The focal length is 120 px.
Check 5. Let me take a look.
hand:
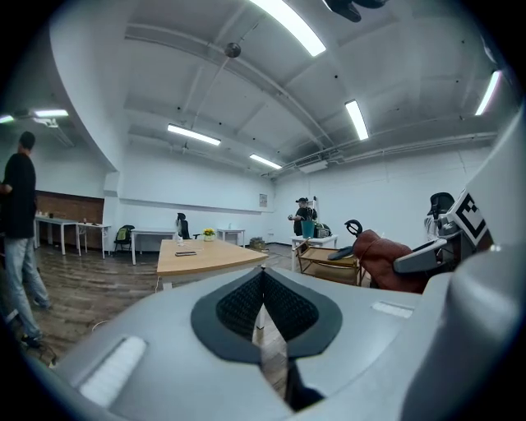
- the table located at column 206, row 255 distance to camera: 90 cm
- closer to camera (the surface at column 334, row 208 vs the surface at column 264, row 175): The surface at column 334, row 208
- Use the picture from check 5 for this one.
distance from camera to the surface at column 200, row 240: 159 cm
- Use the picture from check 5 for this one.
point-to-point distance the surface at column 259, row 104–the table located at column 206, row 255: 292 cm
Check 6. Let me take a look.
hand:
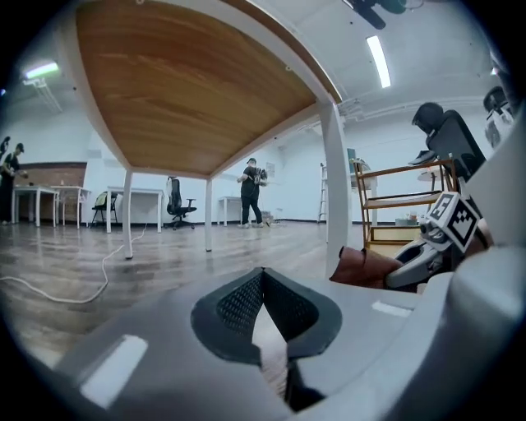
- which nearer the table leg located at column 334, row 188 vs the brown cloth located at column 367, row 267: The brown cloth
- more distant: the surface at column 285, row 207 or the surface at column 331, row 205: The surface at column 285, row 207
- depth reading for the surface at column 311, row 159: 391 cm
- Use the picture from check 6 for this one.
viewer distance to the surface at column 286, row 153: 472 cm
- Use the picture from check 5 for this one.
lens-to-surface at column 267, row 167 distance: 486 cm
